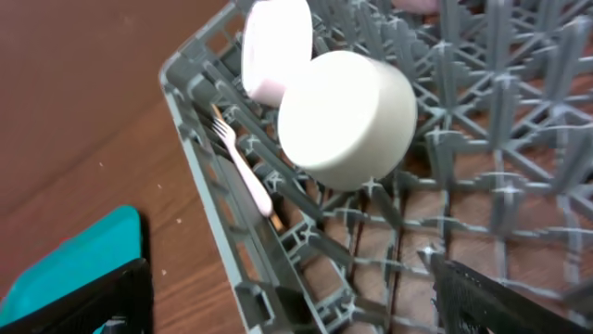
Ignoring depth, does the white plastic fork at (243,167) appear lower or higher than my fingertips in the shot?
higher
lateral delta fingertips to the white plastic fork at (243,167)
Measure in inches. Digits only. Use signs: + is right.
-2
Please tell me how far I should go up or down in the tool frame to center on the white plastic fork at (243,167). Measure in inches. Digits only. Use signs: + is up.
-3
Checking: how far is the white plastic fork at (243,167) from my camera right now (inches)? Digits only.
13
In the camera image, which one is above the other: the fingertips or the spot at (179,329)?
the fingertips
